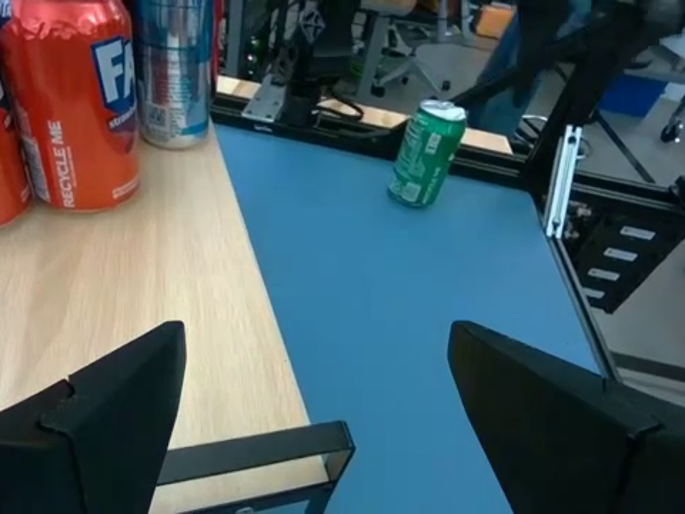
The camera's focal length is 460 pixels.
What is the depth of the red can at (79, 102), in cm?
22.6
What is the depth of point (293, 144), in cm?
70.3
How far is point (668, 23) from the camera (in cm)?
50.3
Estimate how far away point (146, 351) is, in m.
0.087
